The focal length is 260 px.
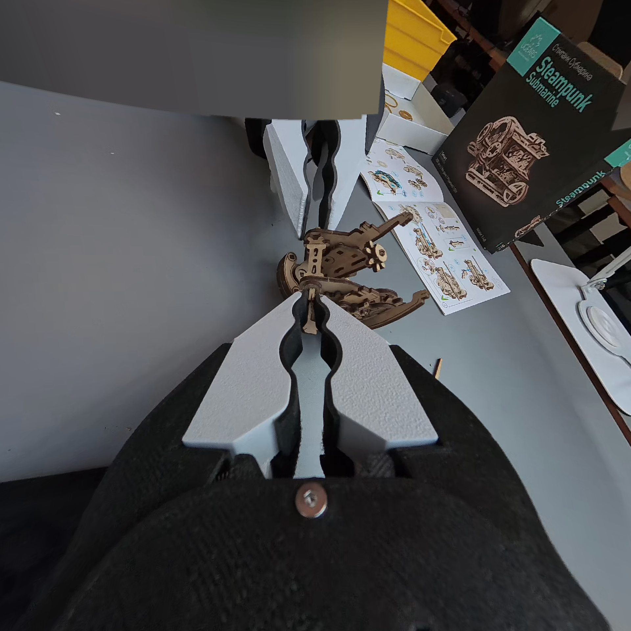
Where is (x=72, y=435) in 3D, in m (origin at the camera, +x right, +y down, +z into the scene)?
(-0.110, 0.055, 0.120)

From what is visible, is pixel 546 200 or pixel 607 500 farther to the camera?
pixel 546 200

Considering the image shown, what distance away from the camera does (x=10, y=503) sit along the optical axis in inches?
3.65

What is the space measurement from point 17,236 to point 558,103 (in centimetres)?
48.3

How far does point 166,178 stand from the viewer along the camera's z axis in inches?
8.20

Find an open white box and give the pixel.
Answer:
(409, 112)

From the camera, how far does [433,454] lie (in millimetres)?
62

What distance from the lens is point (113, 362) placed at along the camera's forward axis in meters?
0.139

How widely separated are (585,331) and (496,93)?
13.04 inches

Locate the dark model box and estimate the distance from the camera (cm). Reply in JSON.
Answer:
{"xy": [529, 153], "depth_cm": 30.8}

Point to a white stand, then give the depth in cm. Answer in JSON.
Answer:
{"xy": [580, 324], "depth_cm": 35.8}

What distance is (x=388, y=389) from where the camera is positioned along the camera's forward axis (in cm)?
7.8

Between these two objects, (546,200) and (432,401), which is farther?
(546,200)

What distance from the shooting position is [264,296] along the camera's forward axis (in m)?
0.194

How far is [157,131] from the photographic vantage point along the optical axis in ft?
0.748

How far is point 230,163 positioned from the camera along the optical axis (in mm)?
245

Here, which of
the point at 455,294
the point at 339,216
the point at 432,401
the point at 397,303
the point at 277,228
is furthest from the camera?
the point at 455,294

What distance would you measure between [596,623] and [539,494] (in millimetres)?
231

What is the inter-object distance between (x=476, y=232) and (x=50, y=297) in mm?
443

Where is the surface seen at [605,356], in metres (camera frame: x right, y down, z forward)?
(0.376, 0.053, 0.343)
